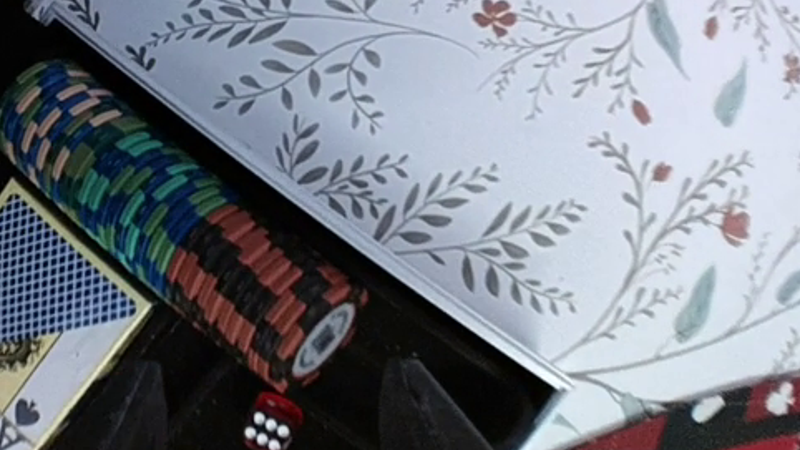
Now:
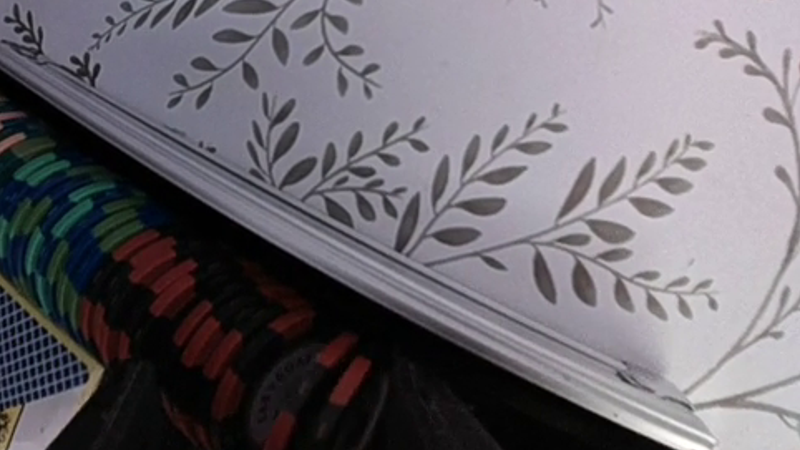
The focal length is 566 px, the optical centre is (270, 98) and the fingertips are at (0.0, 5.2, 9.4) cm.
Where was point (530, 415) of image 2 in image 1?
[466, 354]
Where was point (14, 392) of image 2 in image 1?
[53, 321]
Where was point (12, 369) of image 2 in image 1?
[55, 301]
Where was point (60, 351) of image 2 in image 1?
[110, 288]
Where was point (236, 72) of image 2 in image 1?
[276, 94]
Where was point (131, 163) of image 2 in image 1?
[222, 154]
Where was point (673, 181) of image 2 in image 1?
[558, 226]
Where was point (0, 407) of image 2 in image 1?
[34, 334]
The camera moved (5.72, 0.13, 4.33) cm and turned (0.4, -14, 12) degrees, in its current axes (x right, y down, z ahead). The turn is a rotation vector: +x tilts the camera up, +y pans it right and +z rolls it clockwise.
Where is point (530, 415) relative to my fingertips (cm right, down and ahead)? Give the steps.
Same point in image 1: (466, 354)
Lens distortion: significant, but it mostly cancels in the depth
With the camera's turn undone = (466, 354) rotated by (-0.4, 14, -12) degrees = (699, 326)
Parallax in x = 699 - 530 = 169 px
Pixels from centre = 699 - 270 = 429 px
Depth = (focal length · move right - pixels from centre · move ahead) / parallax = (566 · 5.72 - 429 · 4.33) / 169 = (3237.52 - 1857.57) / 169 = 1379.95 / 169 = 8.2 cm
Right of the camera ≈ 4.6 cm
Down from the camera ≈ 5.6 cm
Offset = (right, down, depth) - fingertips = (4.6, 5.6, 8.2) - (0.0, 5.2, 9.4) = (4.6, 0.4, -1.2) cm
Between the fingers? maybe
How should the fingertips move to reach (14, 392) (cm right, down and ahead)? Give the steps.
Same point in image 1: (53, 321)
Lens distortion: too large to triangulate
Depth by eye ≈ 13.0 cm
Right of the camera ≈ -7.0 cm
Down from the camera ≈ 8.0 cm
Offset = (right, down, depth) - fingertips = (-7.0, 8.0, 13.0) - (0.0, 5.2, 9.4) = (-7.0, 2.8, 3.6) cm
Between the fingers? no
